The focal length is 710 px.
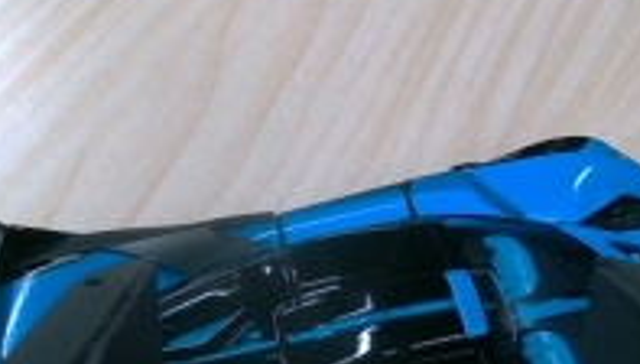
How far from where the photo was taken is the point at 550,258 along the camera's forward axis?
12.6cm

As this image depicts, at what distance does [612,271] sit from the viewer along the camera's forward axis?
9.1 centimetres

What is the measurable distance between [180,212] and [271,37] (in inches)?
2.27

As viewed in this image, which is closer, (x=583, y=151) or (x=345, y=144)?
(x=583, y=151)

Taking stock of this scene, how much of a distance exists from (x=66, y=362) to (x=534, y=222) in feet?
0.294

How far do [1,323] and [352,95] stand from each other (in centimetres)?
10.7

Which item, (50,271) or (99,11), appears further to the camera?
(99,11)

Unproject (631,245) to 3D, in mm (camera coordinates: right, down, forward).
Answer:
(57, 12, 130)

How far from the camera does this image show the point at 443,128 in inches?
6.85

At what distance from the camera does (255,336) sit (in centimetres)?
11.2

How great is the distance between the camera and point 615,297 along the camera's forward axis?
0.089 metres

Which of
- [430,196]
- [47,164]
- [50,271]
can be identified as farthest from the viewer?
[47,164]

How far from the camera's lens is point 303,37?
0.192 m

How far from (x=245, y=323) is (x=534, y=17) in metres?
0.127

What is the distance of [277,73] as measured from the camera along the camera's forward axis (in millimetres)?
185

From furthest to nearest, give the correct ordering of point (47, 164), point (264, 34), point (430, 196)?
1. point (264, 34)
2. point (47, 164)
3. point (430, 196)

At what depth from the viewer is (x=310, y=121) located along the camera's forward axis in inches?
6.93

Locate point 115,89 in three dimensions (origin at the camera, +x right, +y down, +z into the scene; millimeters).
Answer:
(-52, -23, 183)

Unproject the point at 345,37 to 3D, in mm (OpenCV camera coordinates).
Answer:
(7, -38, 192)

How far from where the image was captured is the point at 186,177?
16.7cm

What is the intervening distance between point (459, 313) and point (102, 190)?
9.1 centimetres

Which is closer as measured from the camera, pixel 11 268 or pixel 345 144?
pixel 11 268
